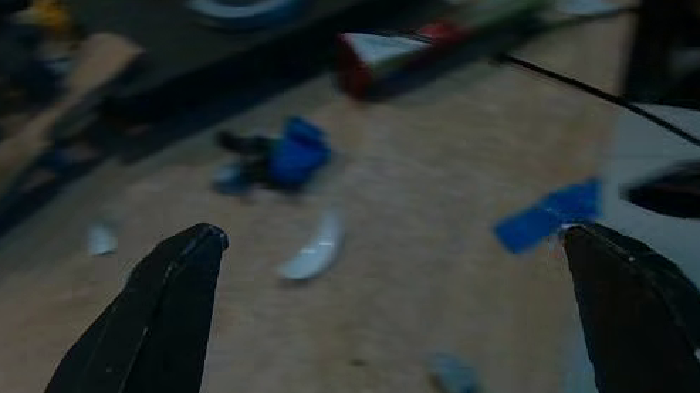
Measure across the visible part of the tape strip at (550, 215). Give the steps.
Physical size ≈ 1.7 cm
Edge pixels: (542, 197), (557, 230)
Apparent size = √((557 - 542)² + (230 - 197)²) = 36 px
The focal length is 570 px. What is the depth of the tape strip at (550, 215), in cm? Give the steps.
Distance from the camera = focal length × physical size / apparent size = 570 × 1.7 / 36 = 26.9 cm
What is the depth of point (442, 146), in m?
0.292
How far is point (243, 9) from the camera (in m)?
0.316
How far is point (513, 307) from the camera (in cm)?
22.3
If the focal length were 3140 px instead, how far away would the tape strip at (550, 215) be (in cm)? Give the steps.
Distance from the camera = focal length × physical size / apparent size = 3140 × 1.7 / 36 = 148.3 cm
